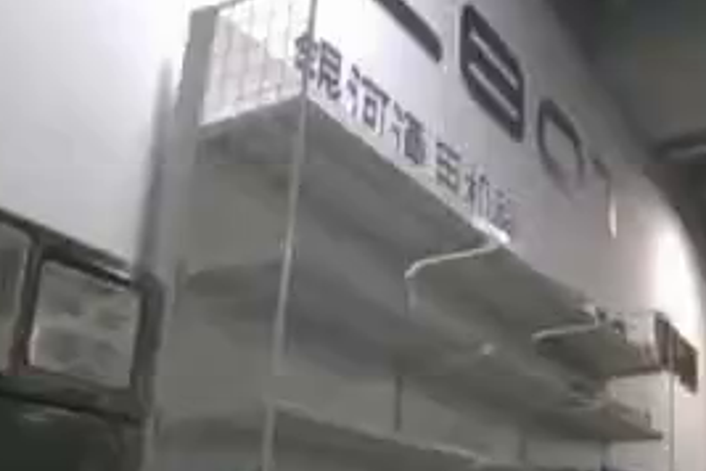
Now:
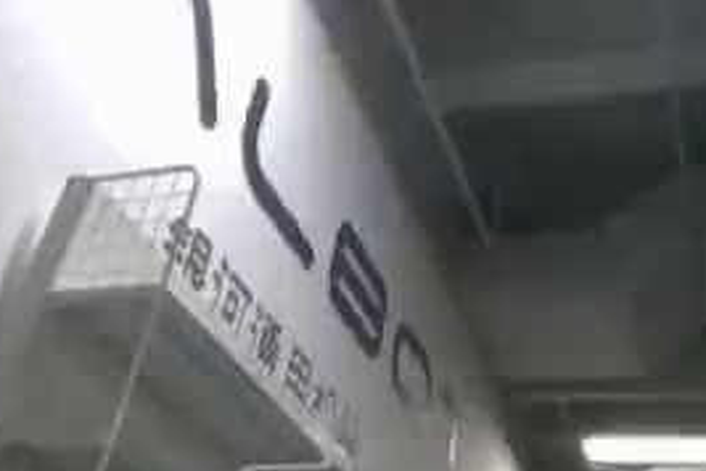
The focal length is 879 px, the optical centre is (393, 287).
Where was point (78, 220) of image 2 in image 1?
[210, 52]
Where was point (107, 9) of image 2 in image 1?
out of view
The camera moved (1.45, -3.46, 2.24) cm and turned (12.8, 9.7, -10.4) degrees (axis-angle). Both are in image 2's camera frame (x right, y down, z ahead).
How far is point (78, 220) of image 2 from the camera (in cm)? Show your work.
Match in image 1: (210, 52)
Lens distortion: small
Corrected for the turn = (210, 52) rotated by (-12.8, -9.7, 10.4) degrees = (87, 204)
Disparity in y = 204 - 220 = -16 px
Pixels from centre = 204 - 287 = -83 px
Depth = (focal length × move down - pixels from centre × move ahead) / disparity = (879 × (-3.46) - (-83) × 2.24) / (-16) = (-3041.34 - (-185.92)) / (-16) = -2855.42 / (-16) = 178.5 cm
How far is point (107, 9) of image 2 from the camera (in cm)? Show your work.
Match in image 1: out of view, so can't triangulate
Depth ≈ 193.7 cm
